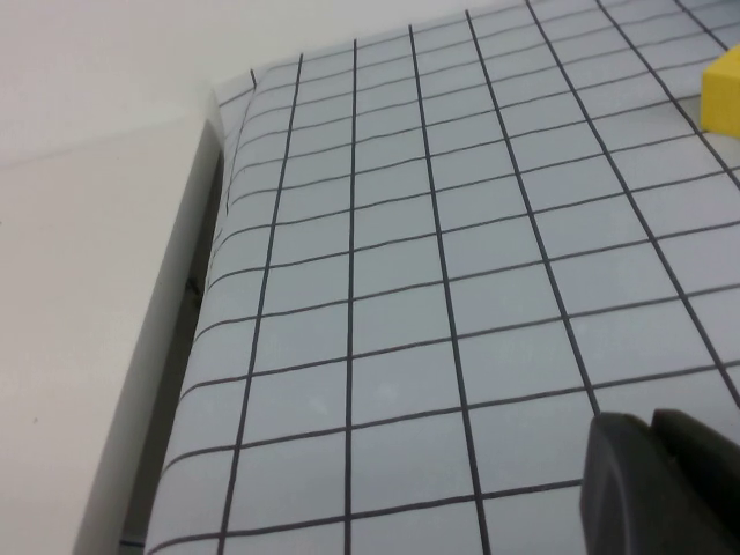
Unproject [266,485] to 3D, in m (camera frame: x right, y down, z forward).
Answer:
(-0.043, 0.081, 0.283)

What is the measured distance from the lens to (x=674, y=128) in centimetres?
39.8

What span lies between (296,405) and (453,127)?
0.796 feet

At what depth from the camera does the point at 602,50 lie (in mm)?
494

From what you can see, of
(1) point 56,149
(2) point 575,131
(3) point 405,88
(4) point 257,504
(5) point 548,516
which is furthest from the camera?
(1) point 56,149

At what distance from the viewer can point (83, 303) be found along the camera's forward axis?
19.09 inches

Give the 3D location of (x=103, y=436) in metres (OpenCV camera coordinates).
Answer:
(-0.145, 0.082, 0.381)

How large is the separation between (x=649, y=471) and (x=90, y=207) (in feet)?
1.900

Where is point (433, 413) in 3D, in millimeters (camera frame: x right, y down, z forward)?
(25, 53, 289)

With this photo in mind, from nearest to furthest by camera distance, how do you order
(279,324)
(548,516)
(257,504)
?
(548,516) < (257,504) < (279,324)

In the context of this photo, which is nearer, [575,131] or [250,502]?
[250,502]

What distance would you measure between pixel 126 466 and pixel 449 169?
253 millimetres

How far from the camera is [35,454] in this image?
38.2 centimetres

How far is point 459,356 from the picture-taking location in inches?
12.18

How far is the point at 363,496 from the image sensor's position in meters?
0.267

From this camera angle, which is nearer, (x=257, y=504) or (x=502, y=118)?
(x=257, y=504)

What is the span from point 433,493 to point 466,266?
0.132m

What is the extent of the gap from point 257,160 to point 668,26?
0.993 ft

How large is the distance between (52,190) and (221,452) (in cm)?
43.5

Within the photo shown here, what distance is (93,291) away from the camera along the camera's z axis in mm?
493

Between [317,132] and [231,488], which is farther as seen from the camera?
[317,132]

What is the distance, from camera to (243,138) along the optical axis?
54.9cm

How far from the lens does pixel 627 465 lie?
0.092m
